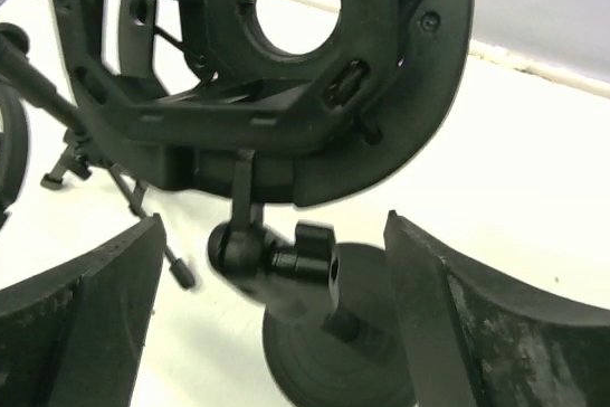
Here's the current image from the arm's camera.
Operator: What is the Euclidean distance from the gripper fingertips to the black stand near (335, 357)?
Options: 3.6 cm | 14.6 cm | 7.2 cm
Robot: 14.6 cm
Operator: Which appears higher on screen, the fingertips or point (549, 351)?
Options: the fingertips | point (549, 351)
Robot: the fingertips
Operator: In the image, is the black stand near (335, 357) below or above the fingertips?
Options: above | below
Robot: below
